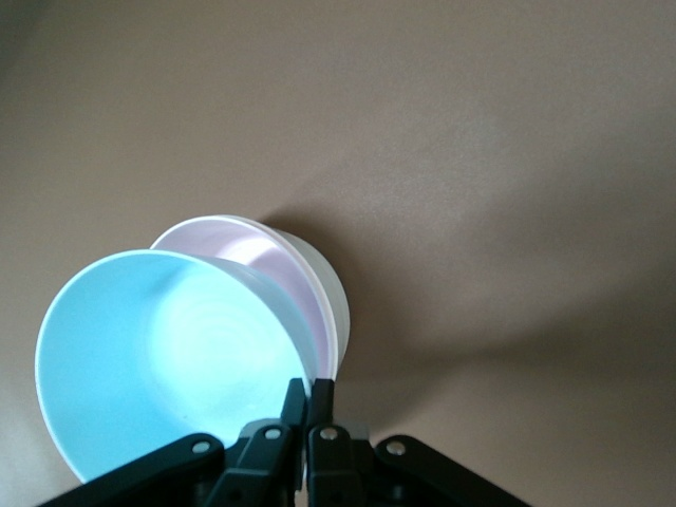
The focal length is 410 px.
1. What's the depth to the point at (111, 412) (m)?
0.180
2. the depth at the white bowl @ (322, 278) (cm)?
21.0
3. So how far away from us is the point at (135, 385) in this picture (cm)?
19.4
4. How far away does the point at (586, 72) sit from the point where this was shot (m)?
0.172
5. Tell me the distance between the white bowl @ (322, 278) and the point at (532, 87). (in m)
0.132
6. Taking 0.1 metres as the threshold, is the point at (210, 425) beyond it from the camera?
yes
